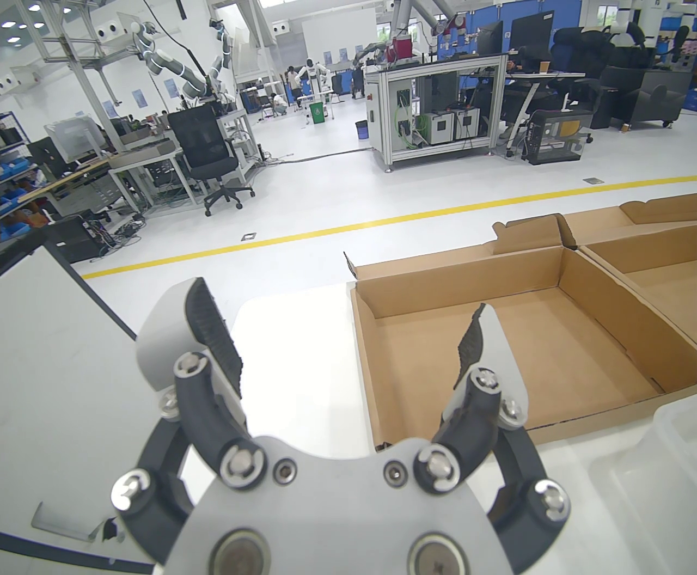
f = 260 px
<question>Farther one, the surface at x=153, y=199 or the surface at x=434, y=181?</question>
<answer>The surface at x=153, y=199.</answer>
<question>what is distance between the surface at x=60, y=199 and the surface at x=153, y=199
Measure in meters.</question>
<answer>1.09 meters.</answer>
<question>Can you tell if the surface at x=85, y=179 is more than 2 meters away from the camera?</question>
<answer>Yes.</answer>
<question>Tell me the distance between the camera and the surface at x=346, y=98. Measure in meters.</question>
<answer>5.70 meters.</answer>
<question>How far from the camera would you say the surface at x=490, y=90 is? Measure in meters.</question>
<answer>2.63 meters.</answer>
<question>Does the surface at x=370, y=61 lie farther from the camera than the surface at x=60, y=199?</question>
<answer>Yes.</answer>
